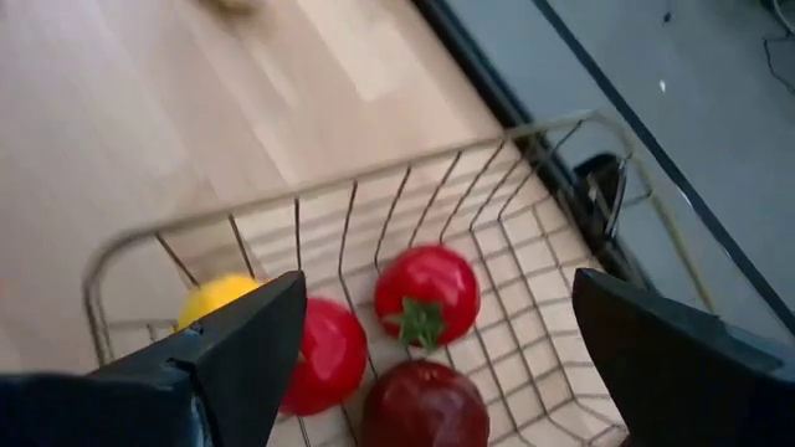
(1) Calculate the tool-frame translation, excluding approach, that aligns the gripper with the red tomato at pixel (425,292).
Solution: 0.01 m to the right and 0.07 m down
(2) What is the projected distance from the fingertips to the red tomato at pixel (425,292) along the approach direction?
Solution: 0.13 m
